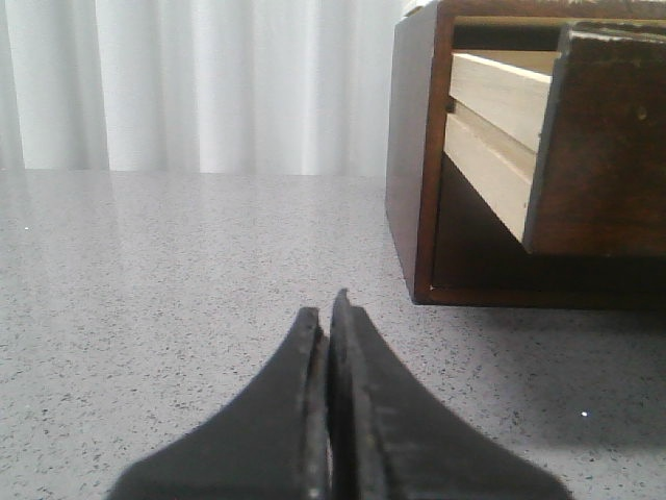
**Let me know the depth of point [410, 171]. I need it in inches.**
It's 16.0 in away.

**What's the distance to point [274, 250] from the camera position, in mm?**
It's about 475 mm away.

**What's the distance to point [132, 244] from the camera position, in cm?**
It's roughly 48.5 cm from the lens.

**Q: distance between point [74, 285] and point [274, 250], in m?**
It's about 0.166 m.

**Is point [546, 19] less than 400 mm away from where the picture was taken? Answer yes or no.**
yes

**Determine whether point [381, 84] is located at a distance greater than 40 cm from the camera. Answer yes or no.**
yes

